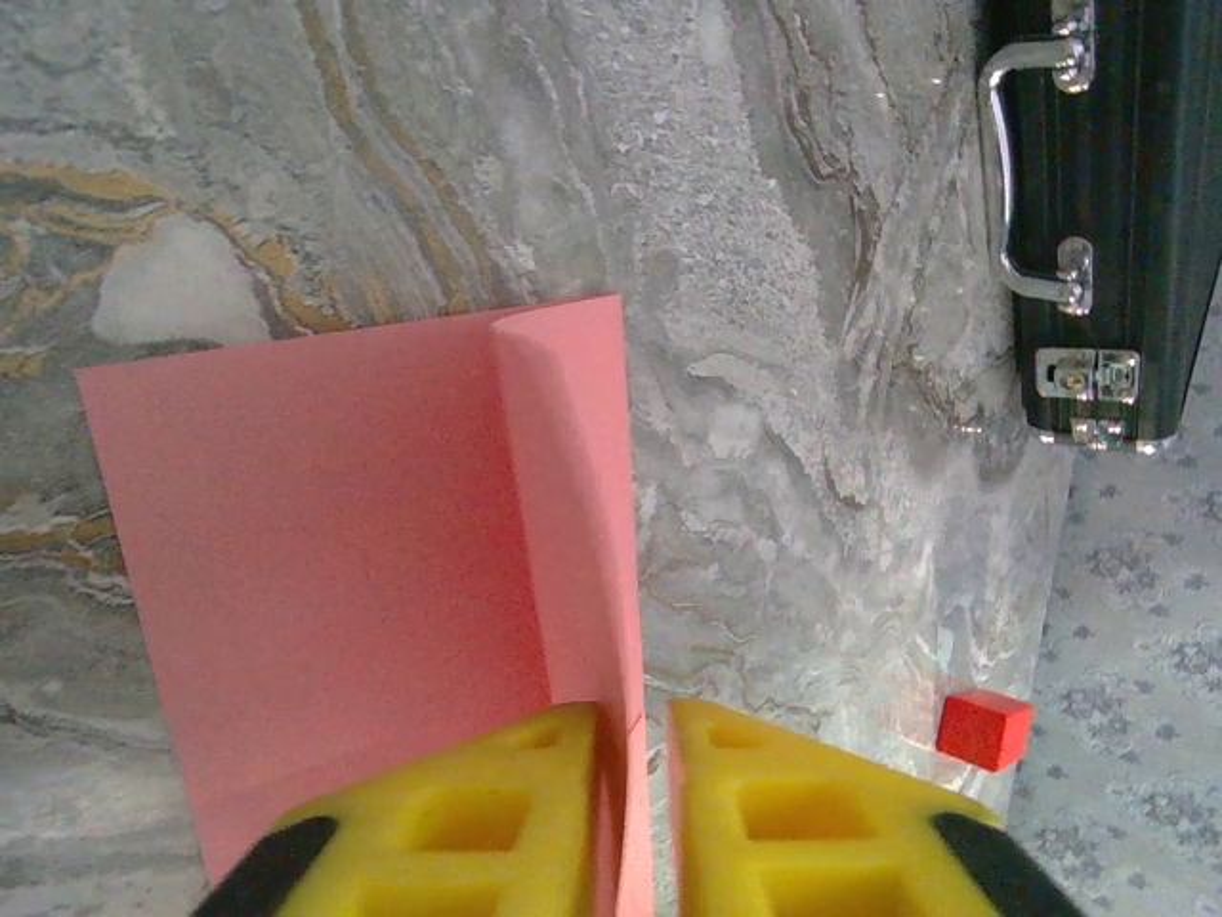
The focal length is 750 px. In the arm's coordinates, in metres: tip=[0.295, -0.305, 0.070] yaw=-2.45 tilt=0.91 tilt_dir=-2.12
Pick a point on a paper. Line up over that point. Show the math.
Paper: at (375, 524)
Going straight down, the gripper lands at: (409, 638)
Offset right in the image ~ -0.004 m
Offset up in the image ~ 0.020 m
Image right, in the arm's axes = (cos(yaw), sin(yaw)) = (cos(-2.45), sin(-2.45)) = (-0.770, -0.638)
Image up, in the arm's axes = (-sin(yaw), cos(yaw)) = (0.638, -0.770)
Move = offset right * image right + offset up * image up = -0.004 * (-0.770, -0.638) + 0.020 * (0.638, -0.770) = (0.016, -0.013) m
Target = tip + move = (0.295, -0.305) + (0.016, -0.013) = (0.311, -0.318) m
Length of the move = sqrt(0.016**2 + (-0.013)**2) = 0.021 m
Lined up already (within 0.02 m)? 0.021 >= 0.02, so no
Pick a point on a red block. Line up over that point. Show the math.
Red block: at (986, 726)
Going straight down, the gripper lands at: (409, 638)
Offset right in the image ~ 0.309 m
Offset up in the image ~ -0.148 m
Image right, in the arm's axes = (cos(yaw), sin(yaw)) = (cos(-2.45), sin(-2.45)) = (-0.770, -0.638)
Image up, in the arm's axes = (-sin(yaw), cos(yaw)) = (0.638, -0.770)
Move = offset right * image right + offset up * image up = 0.309 * (-0.770, -0.638) + (-0.148) * (0.638, -0.770) = (-0.332, -0.083) m
Target = tip + move = (0.295, -0.305) + (-0.332, -0.083) = (-0.037, -0.388) m
Length of the move = sqrt((-0.332)**2 + (-0.083)**2) = 0.342 m
Lined up already (within 0.02 m)? 0.342 >= 0.02, so no
